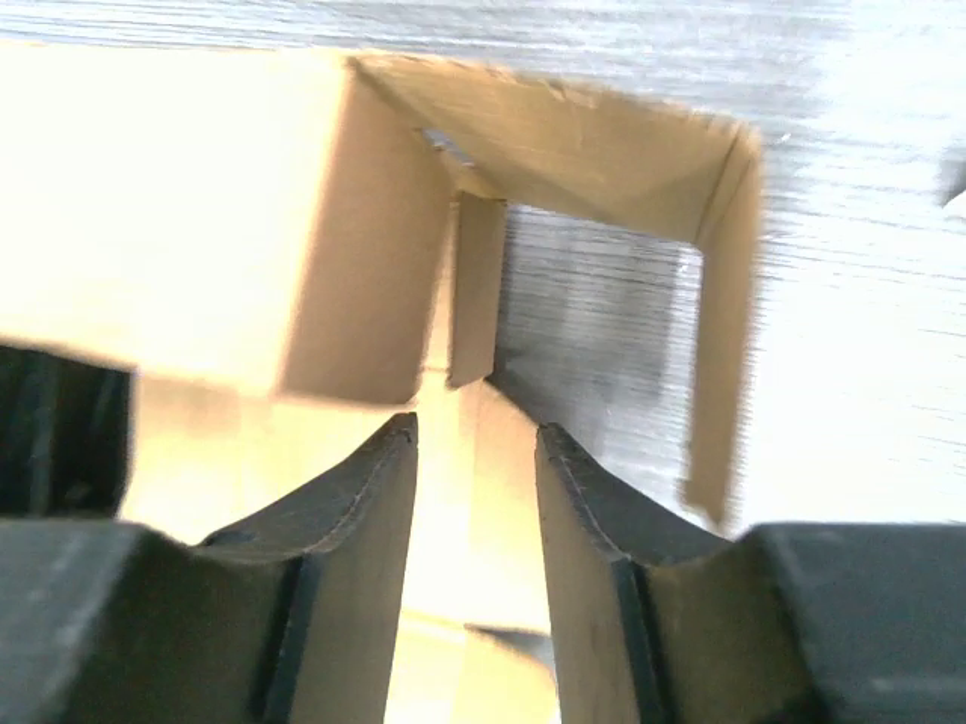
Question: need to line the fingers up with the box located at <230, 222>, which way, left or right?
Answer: Left!

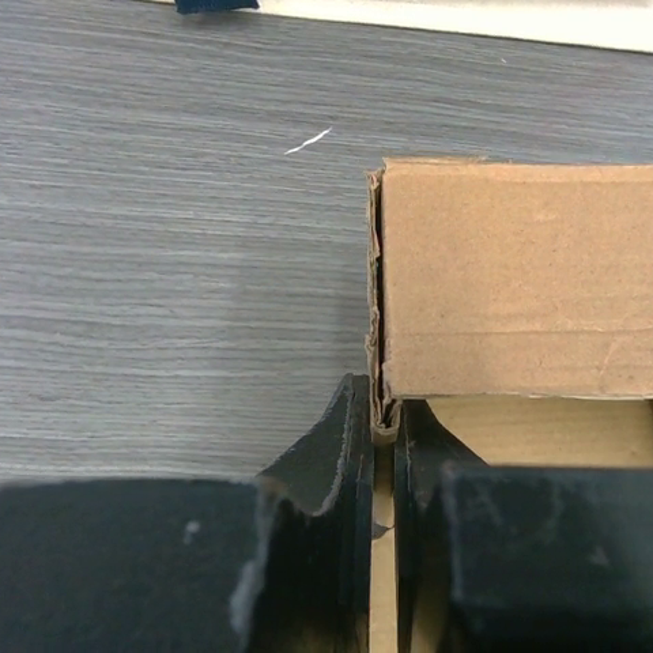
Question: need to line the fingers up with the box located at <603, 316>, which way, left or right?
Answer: Right!

